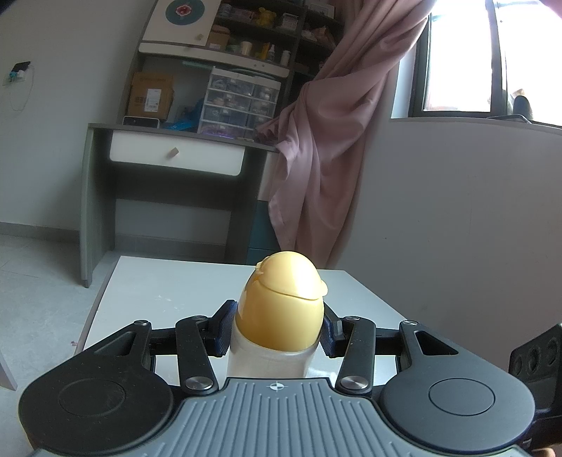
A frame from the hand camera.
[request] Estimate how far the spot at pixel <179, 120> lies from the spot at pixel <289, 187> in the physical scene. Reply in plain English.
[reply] In the real scene, the spot at pixel <289, 187> and the spot at pixel <179, 120> are separated by 81.2 cm, point to point.
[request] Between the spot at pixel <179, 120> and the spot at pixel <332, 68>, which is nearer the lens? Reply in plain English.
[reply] Between the spot at pixel <332, 68> and the spot at pixel <179, 120>, the lens is nearest to the spot at pixel <332, 68>.
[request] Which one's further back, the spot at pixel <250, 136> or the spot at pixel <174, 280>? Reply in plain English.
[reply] Between the spot at pixel <250, 136> and the spot at pixel <174, 280>, the one lying at greater depth is the spot at pixel <250, 136>.
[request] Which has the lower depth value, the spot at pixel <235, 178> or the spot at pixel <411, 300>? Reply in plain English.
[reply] Between the spot at pixel <235, 178> and the spot at pixel <411, 300>, the lens is nearest to the spot at pixel <411, 300>.
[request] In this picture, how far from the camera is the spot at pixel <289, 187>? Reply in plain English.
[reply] The estimated depth of the spot at pixel <289, 187> from the camera is 109.0 cm.
